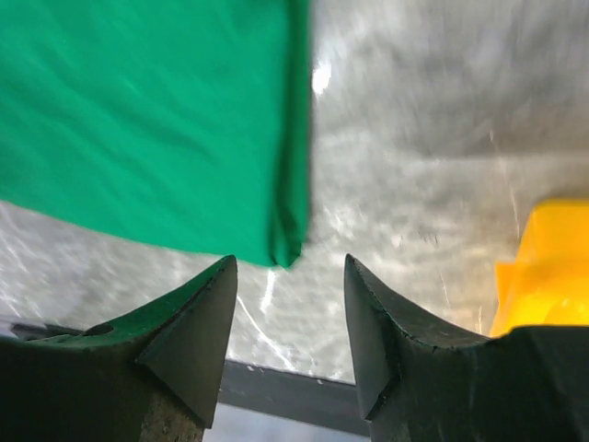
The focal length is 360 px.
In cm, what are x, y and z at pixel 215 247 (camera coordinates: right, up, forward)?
(-5.4, -1.8, 22.7)

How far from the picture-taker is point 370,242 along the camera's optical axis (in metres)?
0.219

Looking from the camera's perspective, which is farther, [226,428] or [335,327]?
[226,428]

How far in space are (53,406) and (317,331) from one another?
10.69 inches

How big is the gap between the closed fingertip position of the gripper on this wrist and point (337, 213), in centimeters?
7.1

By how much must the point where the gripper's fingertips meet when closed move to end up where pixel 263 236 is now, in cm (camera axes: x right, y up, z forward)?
(-1.7, 0.9, 5.9)

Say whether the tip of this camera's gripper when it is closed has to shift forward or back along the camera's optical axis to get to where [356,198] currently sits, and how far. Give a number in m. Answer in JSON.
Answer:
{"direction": "forward", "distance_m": 0.051}

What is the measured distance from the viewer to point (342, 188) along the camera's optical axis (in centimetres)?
19.8

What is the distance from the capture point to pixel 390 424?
0.074 metres

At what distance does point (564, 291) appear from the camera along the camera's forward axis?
0.394 ft

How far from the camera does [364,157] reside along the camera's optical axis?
0.182 meters

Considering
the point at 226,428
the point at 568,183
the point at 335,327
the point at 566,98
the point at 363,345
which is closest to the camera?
the point at 363,345

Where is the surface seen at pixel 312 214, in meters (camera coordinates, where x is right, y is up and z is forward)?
(0.006, 0.003, 0.218)

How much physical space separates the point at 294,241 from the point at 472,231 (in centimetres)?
10.1

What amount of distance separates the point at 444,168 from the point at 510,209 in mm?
40

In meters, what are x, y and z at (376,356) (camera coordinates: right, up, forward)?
(0.017, -0.031, 0.081)

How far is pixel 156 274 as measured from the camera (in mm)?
321

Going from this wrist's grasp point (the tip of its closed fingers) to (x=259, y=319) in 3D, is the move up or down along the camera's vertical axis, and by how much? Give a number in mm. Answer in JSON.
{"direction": "down", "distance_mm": 69}

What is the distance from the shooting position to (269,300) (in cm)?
29.4

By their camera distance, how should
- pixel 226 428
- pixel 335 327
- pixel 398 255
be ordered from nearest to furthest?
1. pixel 398 255
2. pixel 335 327
3. pixel 226 428

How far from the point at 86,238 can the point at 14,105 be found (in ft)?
0.451

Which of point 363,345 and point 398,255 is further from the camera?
point 398,255

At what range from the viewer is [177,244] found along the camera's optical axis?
0.239m

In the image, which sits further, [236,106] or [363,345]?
[236,106]

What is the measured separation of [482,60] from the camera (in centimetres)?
13.8

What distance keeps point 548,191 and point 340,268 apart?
0.414 feet

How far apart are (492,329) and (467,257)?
0.212 feet
